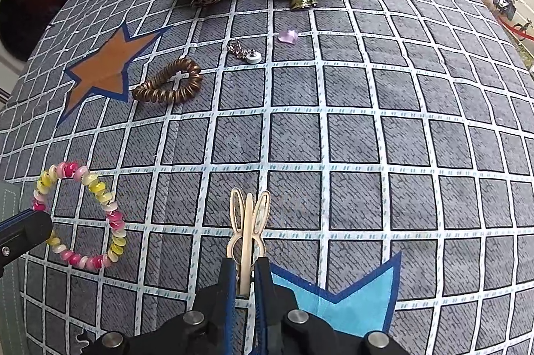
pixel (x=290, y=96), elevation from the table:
0 centimetres
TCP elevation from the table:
3 centimetres
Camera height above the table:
16 centimetres
